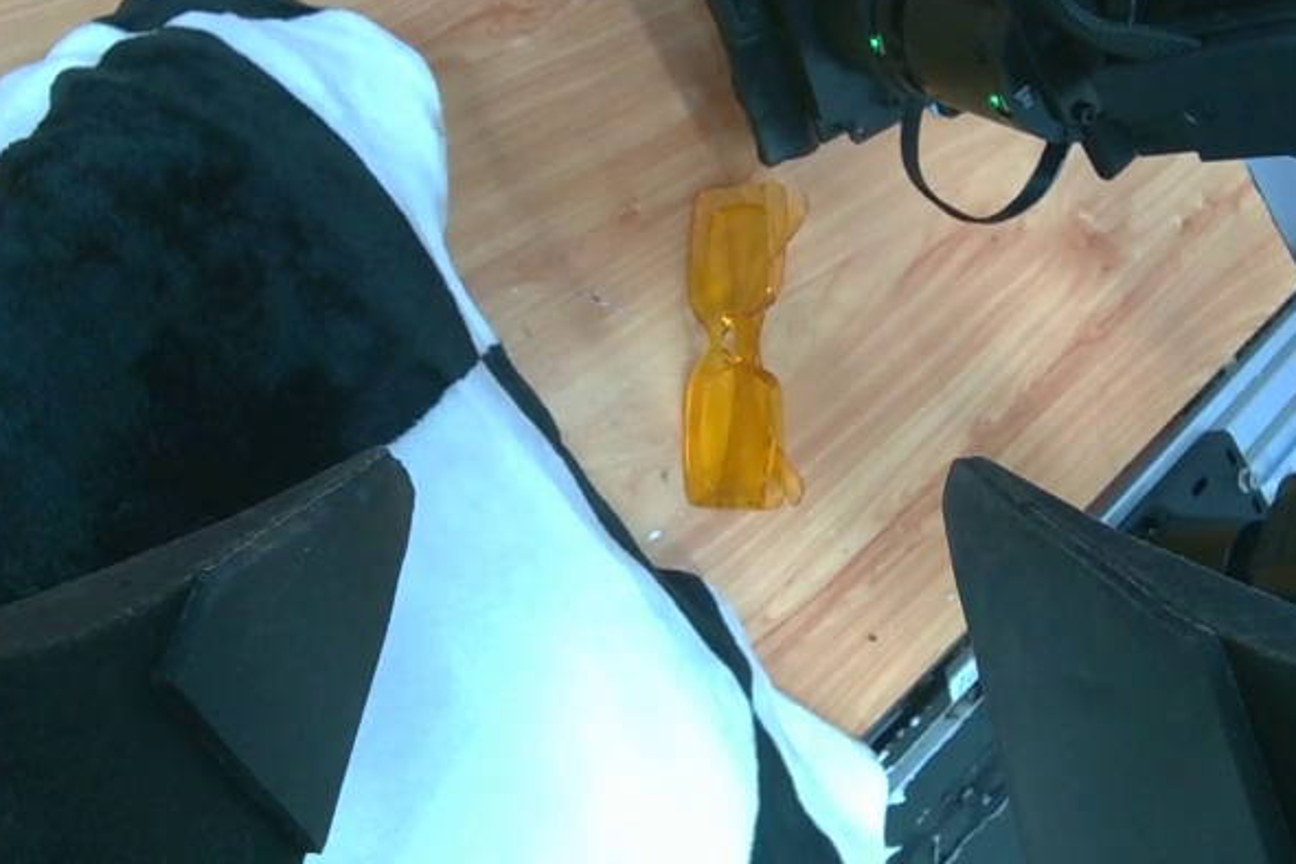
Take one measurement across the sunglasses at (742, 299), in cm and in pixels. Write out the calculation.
Actual span ≈ 14.5 cm
Opposite edges: (742, 185), (742, 509)
Span in the image = 509 - 185 = 324 px
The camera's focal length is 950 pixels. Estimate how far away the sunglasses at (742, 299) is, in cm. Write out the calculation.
Distance from the camera = focal length × actual span / span in the image = 950 × 14.5 / 324 = 42.5 cm
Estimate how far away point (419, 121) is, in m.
0.316
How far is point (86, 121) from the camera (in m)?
0.229
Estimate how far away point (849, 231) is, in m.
0.474
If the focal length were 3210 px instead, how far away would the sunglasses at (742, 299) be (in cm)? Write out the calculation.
Distance from the camera = focal length × actual span / span in the image = 3210 × 14.5 / 324 = 143.7 cm
